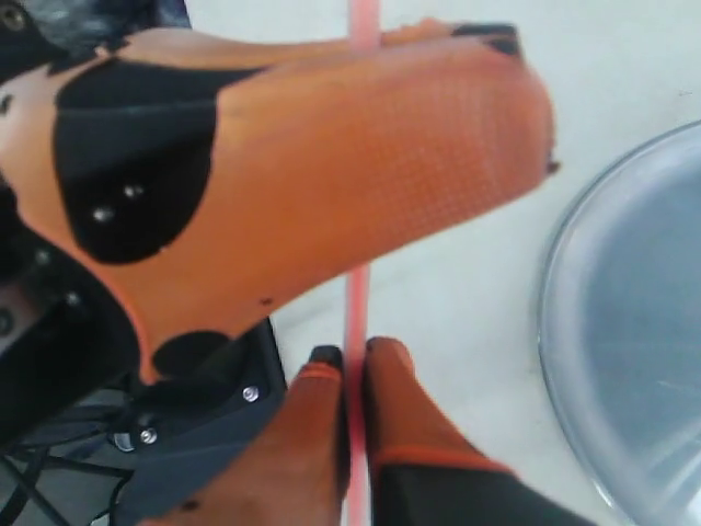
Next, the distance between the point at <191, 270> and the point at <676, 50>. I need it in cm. about 38.2 centimetres
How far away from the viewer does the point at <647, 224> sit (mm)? about 310 millimetres
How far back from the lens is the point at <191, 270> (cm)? about 7.4 centimetres
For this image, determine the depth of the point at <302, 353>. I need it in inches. about 13.7 inches
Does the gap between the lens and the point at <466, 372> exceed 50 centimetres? no
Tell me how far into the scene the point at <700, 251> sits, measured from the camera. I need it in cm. about 30.0 centimetres
